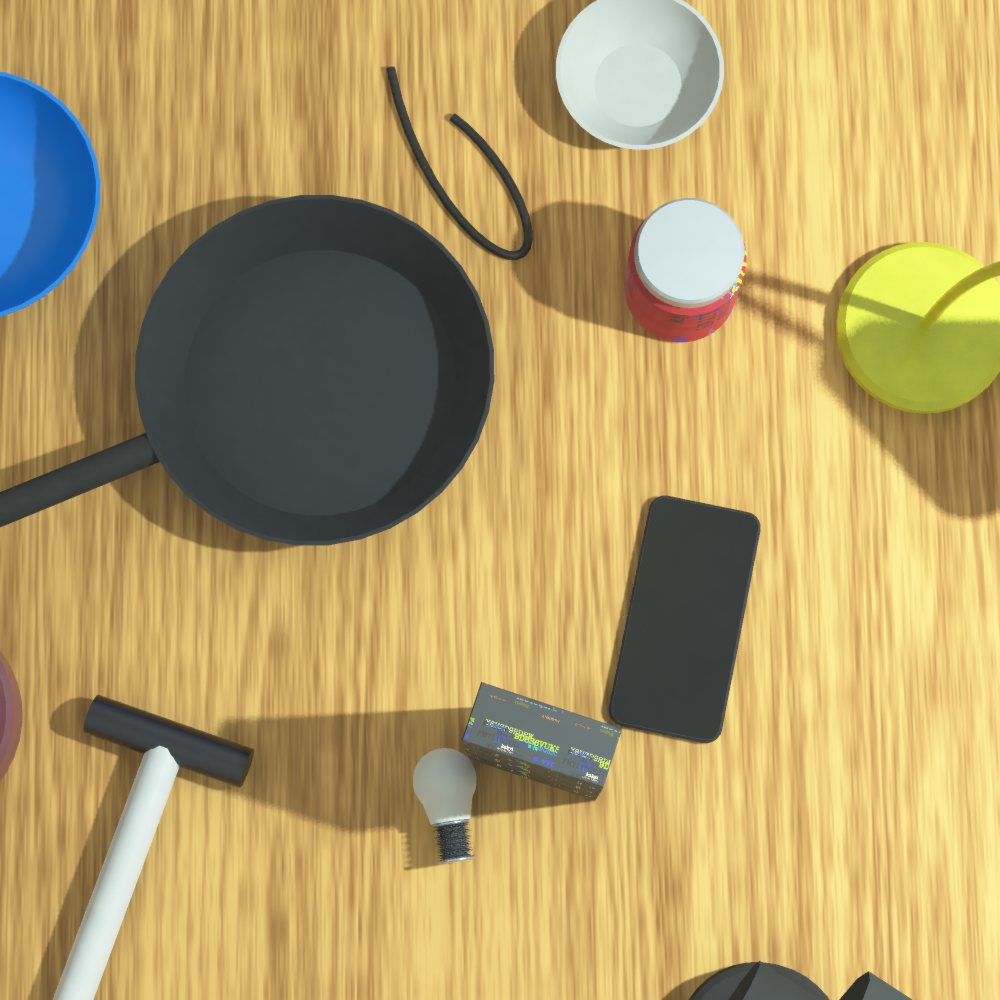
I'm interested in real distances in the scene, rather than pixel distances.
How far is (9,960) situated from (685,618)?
1.639 feet

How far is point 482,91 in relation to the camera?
5.327ft

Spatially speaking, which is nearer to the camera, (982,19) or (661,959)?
(661,959)

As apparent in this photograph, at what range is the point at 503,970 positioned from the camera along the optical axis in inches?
59.85

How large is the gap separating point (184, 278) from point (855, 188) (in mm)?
466

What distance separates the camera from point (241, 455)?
1577 mm

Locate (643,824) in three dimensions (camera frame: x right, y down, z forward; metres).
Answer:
(0.095, 0.215, 1.535)

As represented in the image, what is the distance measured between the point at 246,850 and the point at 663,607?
1.051 feet

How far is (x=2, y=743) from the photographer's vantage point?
1.516 m

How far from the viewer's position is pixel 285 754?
1.546 meters

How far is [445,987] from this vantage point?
151.9cm

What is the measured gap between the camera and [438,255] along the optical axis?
156.3 cm

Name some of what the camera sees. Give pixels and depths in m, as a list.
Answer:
- bowl (639,71): 1.620 m
- phone (685,619): 1.550 m

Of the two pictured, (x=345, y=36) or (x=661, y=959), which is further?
(x=345, y=36)

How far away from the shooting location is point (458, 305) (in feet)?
5.150

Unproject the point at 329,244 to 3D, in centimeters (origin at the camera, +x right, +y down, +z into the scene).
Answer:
(-11.7, -17.6, 159.7)

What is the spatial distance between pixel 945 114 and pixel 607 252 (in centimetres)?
25.6
